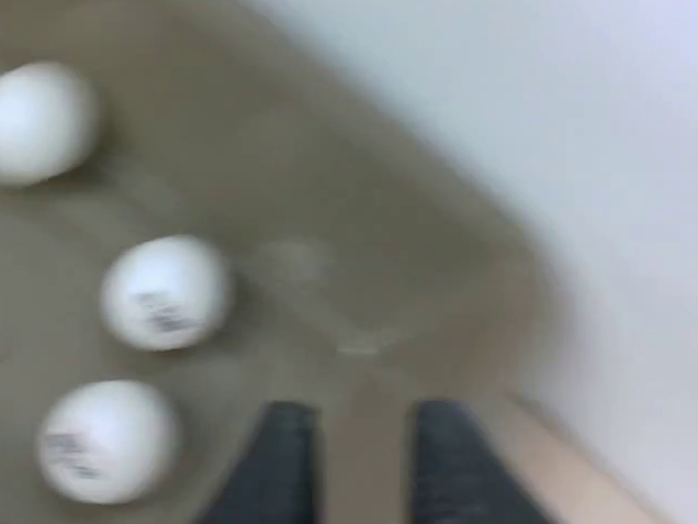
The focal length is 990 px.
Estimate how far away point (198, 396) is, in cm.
37.2
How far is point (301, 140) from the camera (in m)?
0.343
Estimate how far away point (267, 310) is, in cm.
39.5
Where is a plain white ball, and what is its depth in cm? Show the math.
Location: (31, 116)
Opposite edges: (7, 73), (49, 178)
Apparent size = sqrt((49 - 7)**2 + (178 - 73)**2) = 113 px
Actual size ~ 4.0 cm
Depth = focal length * actual size / apparent size = 990 * 4.0 / 113 = 35.0 cm
